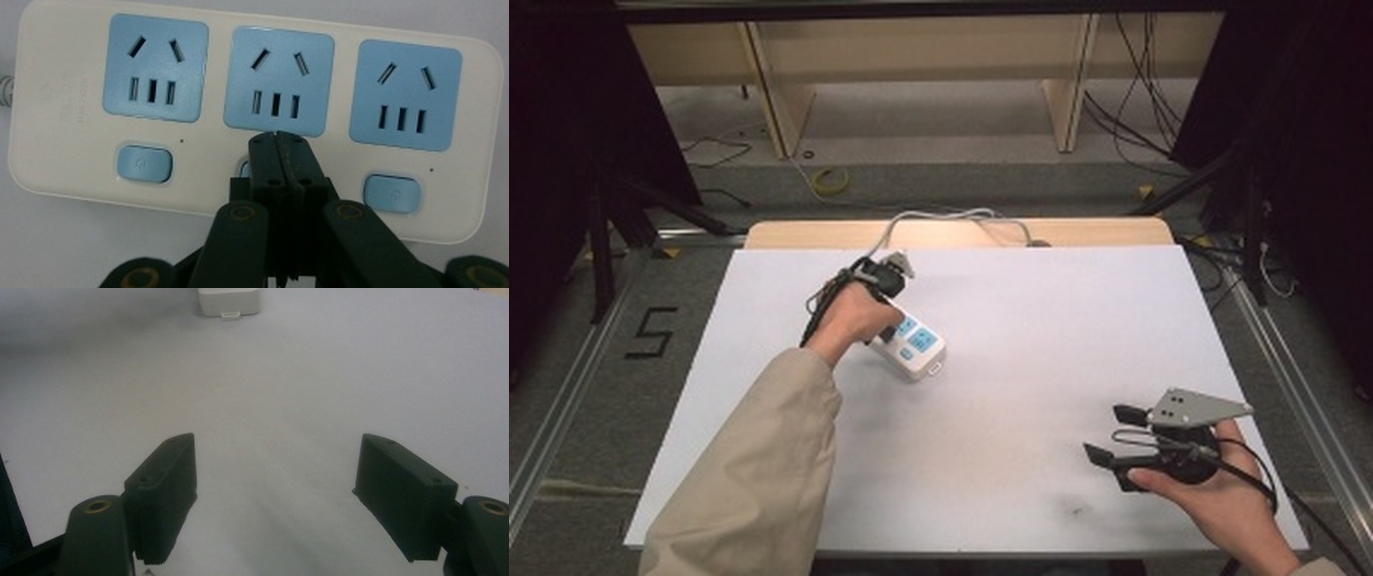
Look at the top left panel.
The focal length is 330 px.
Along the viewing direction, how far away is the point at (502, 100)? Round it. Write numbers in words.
Fourteen centimetres
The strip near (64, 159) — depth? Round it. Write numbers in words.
Eleven centimetres
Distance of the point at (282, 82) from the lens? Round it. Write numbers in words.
Eleven centimetres
